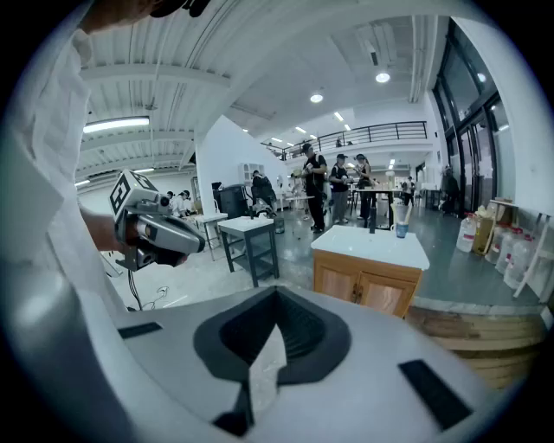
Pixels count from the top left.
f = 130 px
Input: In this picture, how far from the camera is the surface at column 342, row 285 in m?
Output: 0.65 metres.
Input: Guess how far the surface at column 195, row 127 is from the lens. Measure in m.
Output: 2.17 metres.
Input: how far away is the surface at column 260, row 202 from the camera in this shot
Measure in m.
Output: 2.68 metres.
